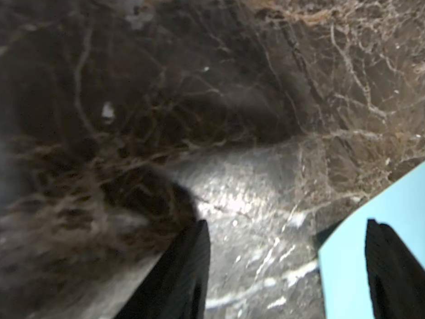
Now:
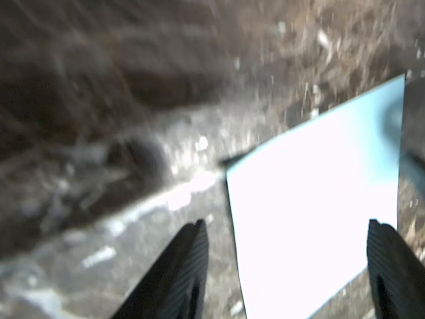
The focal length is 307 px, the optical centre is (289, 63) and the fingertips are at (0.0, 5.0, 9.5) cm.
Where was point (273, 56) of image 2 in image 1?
[409, 158]
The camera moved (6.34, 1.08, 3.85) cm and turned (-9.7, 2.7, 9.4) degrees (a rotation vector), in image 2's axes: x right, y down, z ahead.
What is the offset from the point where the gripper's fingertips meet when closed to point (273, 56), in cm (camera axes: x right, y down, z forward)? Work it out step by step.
Same point in image 1: (409, 158)
Lens distortion: small
Without the rotation = (409, 158) rotated by (9.7, -2.7, -9.4) degrees = (398, 84)
Disparity in x = 398 - 273 = 125 px
Pixels from centre = 398 - 289 = 109 px
Depth = (focal length * move right - pixels from centre * move ahead) / disparity = (307 * 6.34 - 109 * 3.85) / 125 = (1946.38 - 419.65) / 125 = 1526.73 / 125 = 12.2 cm
Right of the camera = (x - centre x) * depth / focal length = (273 - 289) * 12.2 / 307 = -0.6 cm
Down from the camera = (y - centre y) * depth / focal length = (56 - 63) * 12.2 / 307 = -0.3 cm
From the fingertips = (right, down, depth) - fingertips = (-0.6, -0.3, 12.2) - (0.0, 5.0, 9.5) = (-0.6, -5.3, 2.7) cm
Is that point where the fingertips would close? no
